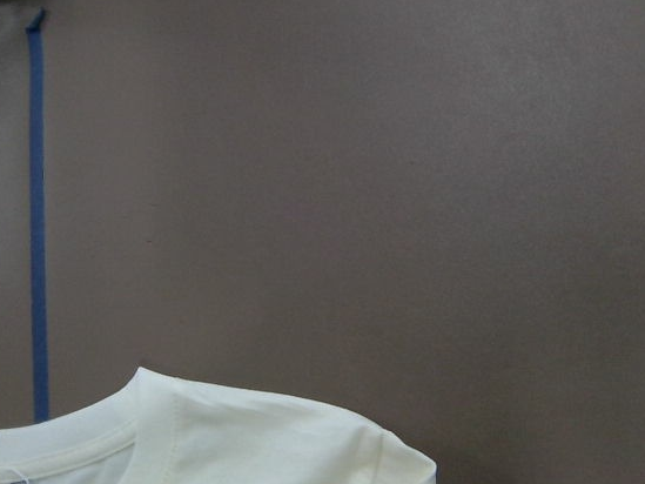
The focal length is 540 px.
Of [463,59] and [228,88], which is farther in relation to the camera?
[228,88]

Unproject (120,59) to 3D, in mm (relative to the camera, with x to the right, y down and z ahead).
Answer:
(-125, -113, 332)

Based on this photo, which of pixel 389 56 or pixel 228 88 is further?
pixel 228 88

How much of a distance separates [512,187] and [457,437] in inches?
4.72

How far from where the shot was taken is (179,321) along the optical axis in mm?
295

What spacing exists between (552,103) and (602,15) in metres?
0.050

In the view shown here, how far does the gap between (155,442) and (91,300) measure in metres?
0.090

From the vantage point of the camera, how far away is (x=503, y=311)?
0.836 feet

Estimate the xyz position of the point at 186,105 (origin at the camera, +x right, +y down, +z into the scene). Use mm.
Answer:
(-80, -80, 315)

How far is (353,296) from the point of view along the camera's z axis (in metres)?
0.273

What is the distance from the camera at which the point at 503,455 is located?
0.802 feet

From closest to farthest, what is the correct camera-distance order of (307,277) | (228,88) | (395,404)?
(395,404), (307,277), (228,88)

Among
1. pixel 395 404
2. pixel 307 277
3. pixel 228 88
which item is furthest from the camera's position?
pixel 228 88

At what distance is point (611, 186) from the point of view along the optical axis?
25.3cm

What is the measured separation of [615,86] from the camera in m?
0.260

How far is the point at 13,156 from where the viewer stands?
1.116 feet

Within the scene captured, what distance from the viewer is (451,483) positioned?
24.8 cm

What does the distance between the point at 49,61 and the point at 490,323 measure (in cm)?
31.1

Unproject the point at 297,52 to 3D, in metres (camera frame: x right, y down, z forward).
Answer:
(-0.014, -0.106, 0.304)

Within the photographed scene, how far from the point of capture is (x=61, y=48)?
345 mm

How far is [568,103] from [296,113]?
13.6 centimetres

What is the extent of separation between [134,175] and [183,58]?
0.250ft

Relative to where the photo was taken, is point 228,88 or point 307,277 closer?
point 307,277
